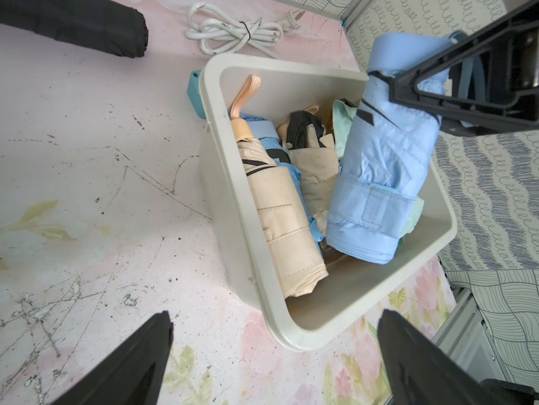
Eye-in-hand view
Prompt: Relative to the gripper's current aim, how far over and up or down is the light blue umbrella located at (380,168)?
Response: Right by 80 mm, up by 28 mm.

Prompt: Along the gripper's forward direction, how far do the fingertips have left to the light blue umbrella located at (380,168)?
Response: Approx. 101 mm.

Prompt: Gripper pointing at the storage box located at (236,196) with under 50 mm of offset from its axis?
Response: Yes.

Prompt: How much left-right adjustment before the fingers are lined up with the beige umbrella located at (278,210)?
Response: Right by 3 mm.

Prompt: How far must the jaws travel forward to reach the level of the storage box located at (236,196)?
Response: Approx. 72 mm.

Prompt: Compute the distance along the gripper's forward axis from the finger tips to the beige umbrella located at (278,210).
Response: Approx. 99 mm.

